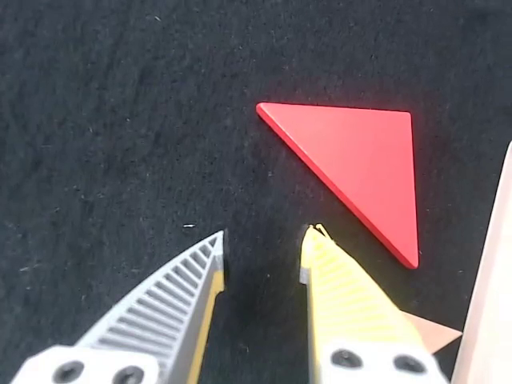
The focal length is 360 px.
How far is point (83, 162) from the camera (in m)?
0.149
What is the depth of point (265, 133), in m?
0.160
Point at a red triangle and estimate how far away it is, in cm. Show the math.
Position in the image: (352, 168)
Edge pixels: (332, 190), (410, 114)
Size in the image = √((410 - 332)² + (190 - 114)²) = 109 px
Physical size ≈ 5.1 cm
Distance from the camera = focal length × physical size / size in the image = 360 × 5.1 / 109 = 16.8 cm
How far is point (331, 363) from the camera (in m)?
0.072
